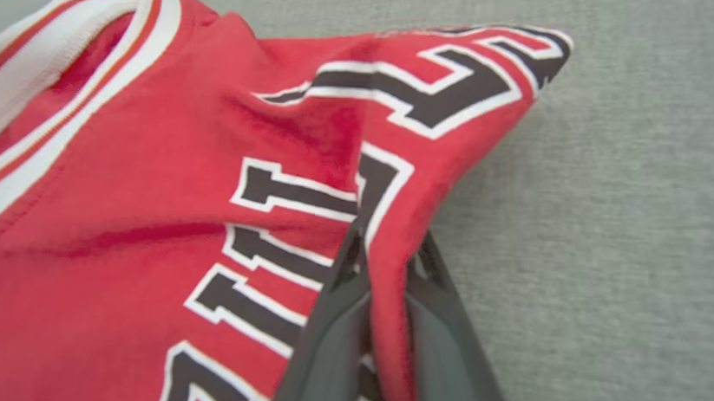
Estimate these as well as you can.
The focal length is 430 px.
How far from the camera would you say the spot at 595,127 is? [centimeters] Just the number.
12.9
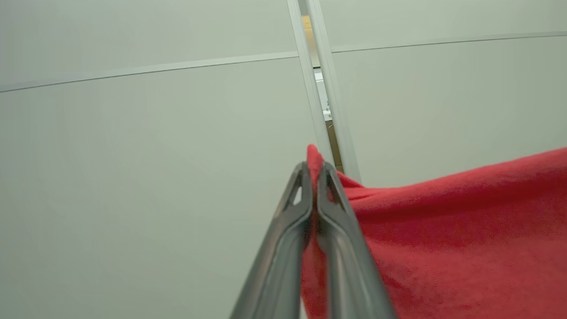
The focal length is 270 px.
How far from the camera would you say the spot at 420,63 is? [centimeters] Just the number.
70.5
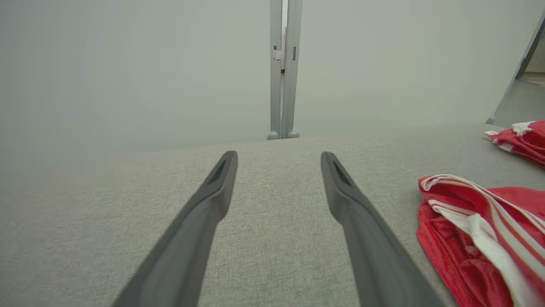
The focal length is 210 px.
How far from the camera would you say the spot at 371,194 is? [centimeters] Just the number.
24.6
